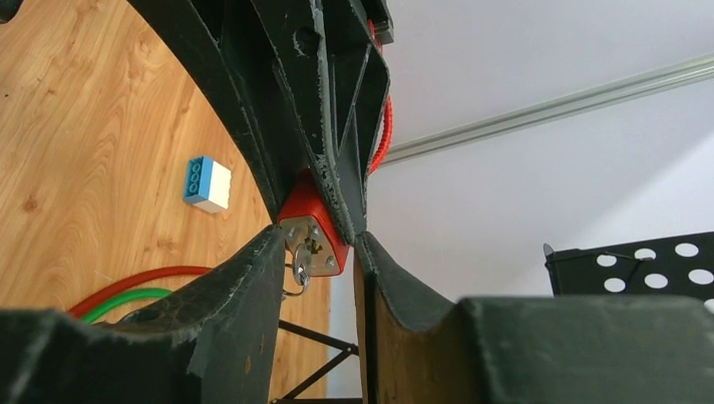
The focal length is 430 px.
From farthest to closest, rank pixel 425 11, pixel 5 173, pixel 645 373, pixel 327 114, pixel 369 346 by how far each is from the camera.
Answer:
pixel 425 11 → pixel 5 173 → pixel 327 114 → pixel 369 346 → pixel 645 373

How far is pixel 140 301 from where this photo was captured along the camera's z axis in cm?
49.5

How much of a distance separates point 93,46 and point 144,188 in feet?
0.61

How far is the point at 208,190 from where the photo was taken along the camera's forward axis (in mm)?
592

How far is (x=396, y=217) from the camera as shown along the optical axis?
94.1cm

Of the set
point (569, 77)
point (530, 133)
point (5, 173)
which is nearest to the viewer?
point (5, 173)

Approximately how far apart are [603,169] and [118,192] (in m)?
0.78

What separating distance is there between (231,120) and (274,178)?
0.03 m

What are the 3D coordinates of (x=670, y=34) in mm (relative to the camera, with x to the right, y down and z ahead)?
(524, -281, 731)

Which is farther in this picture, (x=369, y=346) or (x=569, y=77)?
(x=569, y=77)

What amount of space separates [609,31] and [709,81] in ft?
0.72

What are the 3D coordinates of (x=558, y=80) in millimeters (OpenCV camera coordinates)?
(379, -230, 821)

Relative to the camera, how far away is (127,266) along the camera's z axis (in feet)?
1.60

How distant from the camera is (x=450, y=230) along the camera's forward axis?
870 millimetres

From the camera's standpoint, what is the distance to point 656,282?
20.73 inches

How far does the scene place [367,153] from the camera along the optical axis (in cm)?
17.6

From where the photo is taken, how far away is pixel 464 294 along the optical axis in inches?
31.60

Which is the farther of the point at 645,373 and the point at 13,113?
the point at 13,113

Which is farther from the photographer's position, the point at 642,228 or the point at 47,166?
the point at 642,228

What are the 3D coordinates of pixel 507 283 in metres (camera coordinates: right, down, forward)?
(0.265, 0.142, 0.778)

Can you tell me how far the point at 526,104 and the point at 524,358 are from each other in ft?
3.04

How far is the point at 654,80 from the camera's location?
0.80 m

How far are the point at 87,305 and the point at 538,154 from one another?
31.05 inches
